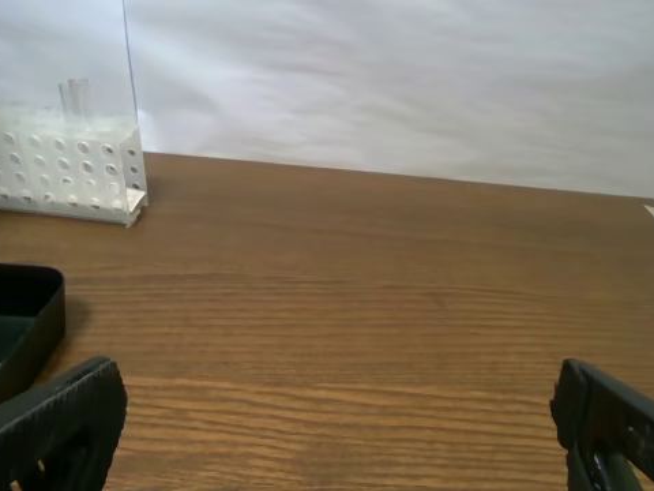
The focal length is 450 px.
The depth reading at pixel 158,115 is 587mm.
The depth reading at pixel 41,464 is 73mm.
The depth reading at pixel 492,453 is 273mm.
